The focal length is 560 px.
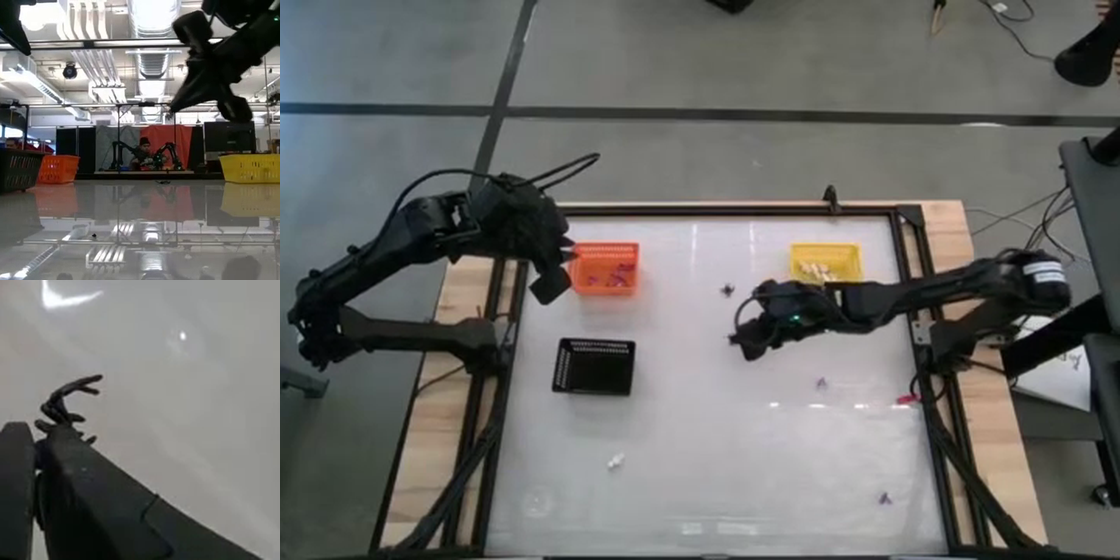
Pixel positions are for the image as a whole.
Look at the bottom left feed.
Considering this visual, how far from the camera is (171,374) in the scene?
229 millimetres

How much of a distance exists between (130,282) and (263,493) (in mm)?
98

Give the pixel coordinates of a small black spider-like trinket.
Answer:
[57,408]

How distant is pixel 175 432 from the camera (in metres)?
0.227

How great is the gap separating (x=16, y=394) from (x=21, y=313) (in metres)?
0.040

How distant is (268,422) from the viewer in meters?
0.212

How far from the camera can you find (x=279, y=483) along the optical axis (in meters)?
0.210

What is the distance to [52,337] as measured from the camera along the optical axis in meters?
0.257

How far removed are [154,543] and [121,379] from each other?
0.571 feet

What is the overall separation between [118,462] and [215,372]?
0.173ft

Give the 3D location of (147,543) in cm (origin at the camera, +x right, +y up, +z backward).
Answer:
(0.0, -1.4, -6.8)

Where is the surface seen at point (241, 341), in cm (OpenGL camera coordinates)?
(3.5, 2.9, -21.8)

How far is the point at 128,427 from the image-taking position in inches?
9.30

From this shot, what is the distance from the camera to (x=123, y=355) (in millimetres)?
239

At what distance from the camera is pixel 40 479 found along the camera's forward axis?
0.095 m
